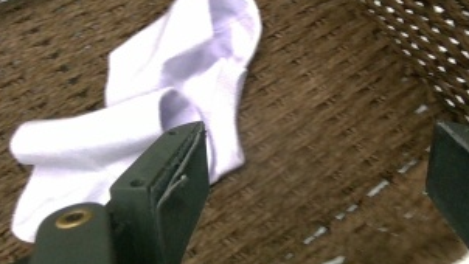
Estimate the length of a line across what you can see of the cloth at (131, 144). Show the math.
True size ≈ 17.5 cm
Endpoints: (18, 238), (258, 39)
Size in the image = sqrt((258 - 18)^2 + (238 - 39)^2) = 312 px
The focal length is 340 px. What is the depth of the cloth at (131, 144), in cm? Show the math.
Depth = focal length * true size / size in the image = 340 * 17.5 / 312 = 19.1 cm
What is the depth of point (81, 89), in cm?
21.3
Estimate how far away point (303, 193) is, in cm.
20.8
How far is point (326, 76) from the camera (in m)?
0.230
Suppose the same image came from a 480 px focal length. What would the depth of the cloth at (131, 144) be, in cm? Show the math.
Depth = focal length * true size / size in the image = 480 * 17.5 / 312 = 26.9 cm
